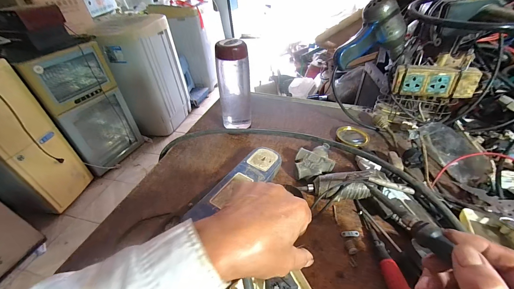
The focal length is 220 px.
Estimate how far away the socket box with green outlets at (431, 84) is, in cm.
44.1
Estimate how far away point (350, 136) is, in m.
0.479
